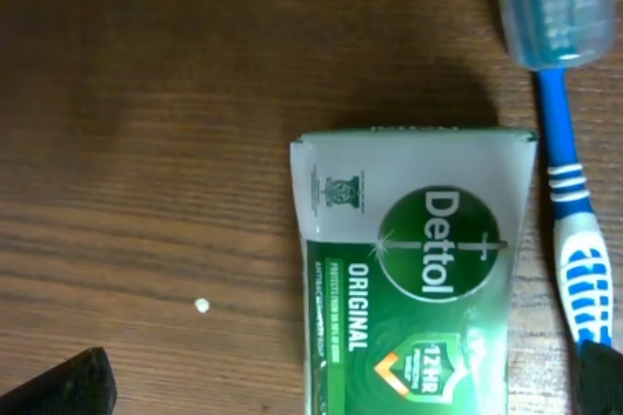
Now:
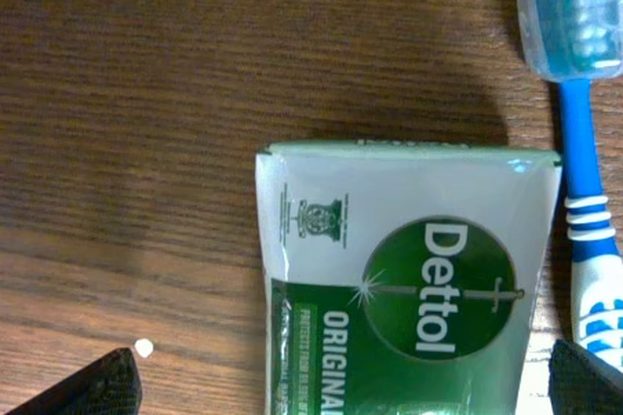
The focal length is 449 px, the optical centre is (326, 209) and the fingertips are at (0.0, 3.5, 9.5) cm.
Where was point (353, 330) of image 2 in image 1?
[372, 278]
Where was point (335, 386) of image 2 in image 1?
[360, 323]
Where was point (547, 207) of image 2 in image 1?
[523, 175]
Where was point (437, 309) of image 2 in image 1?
[438, 259]
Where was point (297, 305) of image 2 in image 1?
[327, 259]
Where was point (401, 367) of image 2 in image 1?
[411, 306]
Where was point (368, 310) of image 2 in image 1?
[383, 262]
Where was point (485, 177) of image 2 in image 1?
[472, 153]
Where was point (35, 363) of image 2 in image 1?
[117, 321]
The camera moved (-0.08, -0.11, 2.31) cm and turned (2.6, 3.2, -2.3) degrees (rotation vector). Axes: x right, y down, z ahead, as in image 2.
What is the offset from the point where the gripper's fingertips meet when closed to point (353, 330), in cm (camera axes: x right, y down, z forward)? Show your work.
In image 1: (372, 278)
Lens distortion: small
With the camera's turn undone = (372, 278) rotated by (-2.6, -3.2, 2.3) degrees = (344, 300)
Parallax in y = 300 - 330 = -30 px
Pixels from centre = 300 - 209 = 91 px
Depth = (focal length * move down - pixels from centre * move ahead) / parallax = (449 * (-0.11) - 91 * 2.31) / (-30) = (-49.39 - 210.21) / (-30) = -259.6 / (-30) = 8.7 cm
Right of the camera = (x - centre x) * depth / focal length = (353 - 326) * 8.7 / 449 = 0.5 cm
Down from the camera = (y - centre y) * depth / focal length = (330 - 209) * 8.7 / 449 = 2.3 cm
From the fingertips = (right, down, depth) - fingertips = (0.5, 2.3, 8.7) - (0.0, 3.5, 9.5) = (0.5, -1.2, -0.8) cm
Is that point where the fingertips would close? maybe
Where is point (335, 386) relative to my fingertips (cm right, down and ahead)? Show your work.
In image 1: (360, 323)
Lens distortion: small
With the camera's turn undone = (360, 323) rotated by (-2.6, -3.2, 2.3) degrees = (330, 345)
Parallax in y = 345 - 386 = -41 px
Pixels from centre = 345 - 209 = 136 px
Depth = (focal length * move down - pixels from centre * move ahead) / parallax = (449 * (-0.11) - 136 * 2.31) / (-41) = (-49.39 - 314.16) / (-41) = -363.55 / (-41) = 8.9 cm
Right of the camera = (x - centre x) * depth / focal length = (335 - 326) * 8.9 / 449 = 0.2 cm
Down from the camera = (y - centre y) * depth / focal length = (386 - 209) * 8.9 / 449 = 3.5 cm
From the fingertips = (right, down, depth) - fingertips = (0.2, 3.5, 8.9) - (0.0, 3.5, 9.5) = (0.2, 0.0, -0.6) cm
Is that point where the fingertips would close? yes
